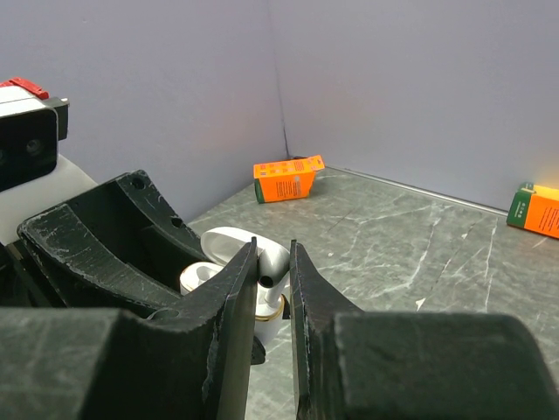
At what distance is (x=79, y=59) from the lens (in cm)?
55.3

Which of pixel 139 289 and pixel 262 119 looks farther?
pixel 262 119

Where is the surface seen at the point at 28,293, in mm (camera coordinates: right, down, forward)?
(-150, 50, 198)

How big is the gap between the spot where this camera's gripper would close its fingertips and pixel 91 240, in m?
0.090

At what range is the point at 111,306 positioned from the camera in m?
0.162

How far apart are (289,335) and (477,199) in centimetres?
51.7

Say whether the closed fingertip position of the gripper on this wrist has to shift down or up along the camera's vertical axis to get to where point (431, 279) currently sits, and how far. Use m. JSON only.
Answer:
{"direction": "down", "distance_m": 0.098}

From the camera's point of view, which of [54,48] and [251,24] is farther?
[251,24]

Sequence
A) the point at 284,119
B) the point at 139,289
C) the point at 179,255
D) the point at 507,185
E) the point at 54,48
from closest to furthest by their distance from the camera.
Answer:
the point at 139,289 → the point at 179,255 → the point at 54,48 → the point at 507,185 → the point at 284,119

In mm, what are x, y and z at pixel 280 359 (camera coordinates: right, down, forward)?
(-7, 206, 468)

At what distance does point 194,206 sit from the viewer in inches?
32.39

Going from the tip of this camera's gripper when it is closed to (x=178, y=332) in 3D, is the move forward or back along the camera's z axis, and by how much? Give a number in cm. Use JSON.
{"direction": "back", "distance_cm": 10.5}

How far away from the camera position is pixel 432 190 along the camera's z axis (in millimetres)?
795

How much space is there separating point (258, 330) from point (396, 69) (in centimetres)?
69.1

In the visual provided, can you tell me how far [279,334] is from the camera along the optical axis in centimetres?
50.1

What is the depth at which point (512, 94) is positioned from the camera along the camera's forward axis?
1.968 feet

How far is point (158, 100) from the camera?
26.69 inches

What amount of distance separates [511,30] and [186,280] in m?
0.656

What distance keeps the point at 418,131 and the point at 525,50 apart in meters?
0.234

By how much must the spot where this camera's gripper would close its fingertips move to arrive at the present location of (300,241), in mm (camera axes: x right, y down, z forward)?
(35, 46, 529)

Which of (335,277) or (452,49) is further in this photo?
(452,49)

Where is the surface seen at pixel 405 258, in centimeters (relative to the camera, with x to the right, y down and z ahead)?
(21.1, 8.9, 60.5)

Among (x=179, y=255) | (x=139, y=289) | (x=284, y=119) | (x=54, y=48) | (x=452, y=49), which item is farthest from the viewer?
(x=284, y=119)

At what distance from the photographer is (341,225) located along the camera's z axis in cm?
70.6

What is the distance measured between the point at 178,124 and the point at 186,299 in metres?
0.703

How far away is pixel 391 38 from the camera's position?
0.681 metres

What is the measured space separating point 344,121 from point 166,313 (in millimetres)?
834
